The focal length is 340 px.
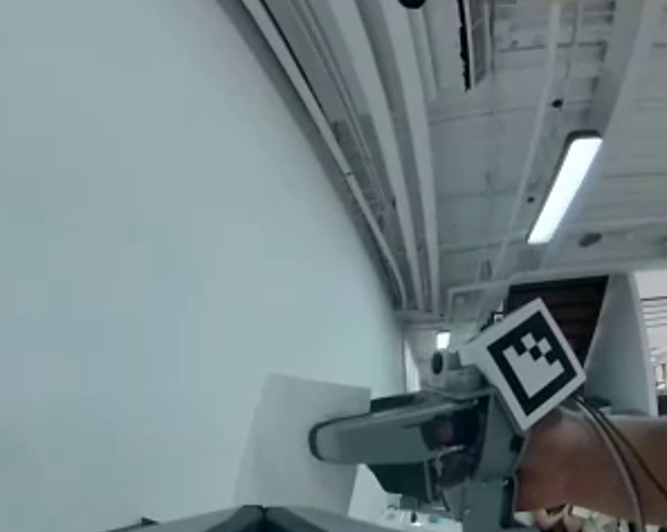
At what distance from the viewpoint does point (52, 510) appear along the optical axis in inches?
9.16

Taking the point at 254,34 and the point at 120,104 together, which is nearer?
the point at 120,104

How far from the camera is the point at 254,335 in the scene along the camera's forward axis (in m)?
0.796

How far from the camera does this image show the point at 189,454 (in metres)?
0.483

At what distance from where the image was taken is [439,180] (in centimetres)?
256.4

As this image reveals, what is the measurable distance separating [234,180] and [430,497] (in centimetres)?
80.5

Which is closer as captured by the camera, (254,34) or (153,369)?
(153,369)

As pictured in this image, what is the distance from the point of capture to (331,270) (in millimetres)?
1589

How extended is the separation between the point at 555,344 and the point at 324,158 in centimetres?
175.4

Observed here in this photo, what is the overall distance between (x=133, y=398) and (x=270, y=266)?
0.596m

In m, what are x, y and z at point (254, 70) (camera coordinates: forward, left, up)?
(1.138, 0.246, 0.694)

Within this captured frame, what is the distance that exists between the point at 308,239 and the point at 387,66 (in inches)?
32.84

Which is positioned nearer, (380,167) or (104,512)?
(104,512)

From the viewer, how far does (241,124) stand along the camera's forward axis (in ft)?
3.115

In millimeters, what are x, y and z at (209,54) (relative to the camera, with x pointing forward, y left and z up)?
(847, 304, 588)

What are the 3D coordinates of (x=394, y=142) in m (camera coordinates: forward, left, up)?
(1.699, -0.301, 0.604)

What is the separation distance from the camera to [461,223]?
3.056 meters

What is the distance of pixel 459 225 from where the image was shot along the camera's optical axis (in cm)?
308.4

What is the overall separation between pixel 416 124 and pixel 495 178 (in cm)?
121.6

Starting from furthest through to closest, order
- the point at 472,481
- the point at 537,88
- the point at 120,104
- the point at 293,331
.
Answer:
the point at 537,88
the point at 293,331
the point at 120,104
the point at 472,481

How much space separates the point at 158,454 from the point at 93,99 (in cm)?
57.3

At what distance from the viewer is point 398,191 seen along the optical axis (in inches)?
80.73

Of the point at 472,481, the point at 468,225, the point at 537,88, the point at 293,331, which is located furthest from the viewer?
the point at 468,225
